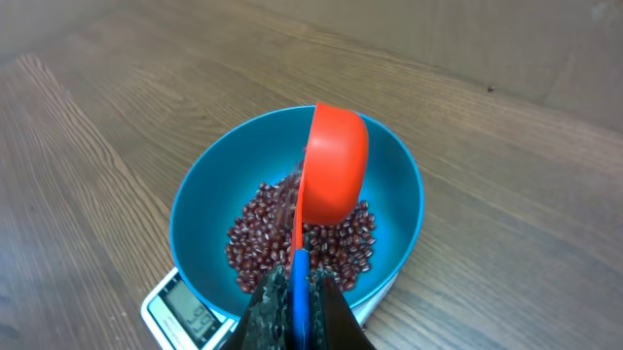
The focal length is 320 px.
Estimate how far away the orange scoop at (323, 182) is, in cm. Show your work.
Real size ≈ 2.9 cm
Edges: (300, 179), (360, 189)
Apparent size = √((360 - 300)² + (189 - 179)²) = 61 px
Depth = focal length · real size / apparent size = 320 · 2.9 / 61 = 15.2 cm
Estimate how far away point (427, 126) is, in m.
0.37
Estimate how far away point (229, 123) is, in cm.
42.4
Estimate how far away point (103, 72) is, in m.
0.57
